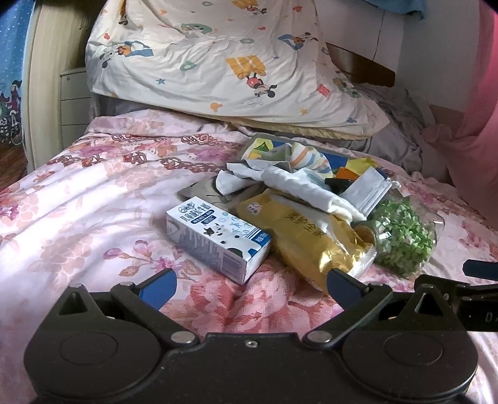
- In relation to the small milk carton at <218, 239>, is the gold foil pouch right or left in the image?
- Right
- If the robot picked up the white folded cloth at <299, 190>, would it need to carry it left or right to reach the small milk carton at <218, 239>?
- Left
- Work out the camera-relative left/right, up/down and forward/back move that takes the white folded cloth at <299, 190> to the spot where the cartoon-print pillow at <218, 62> is.
- Left by 15.5 centimeters, then up by 43.1 centimeters, then forward by 33.0 centimeters
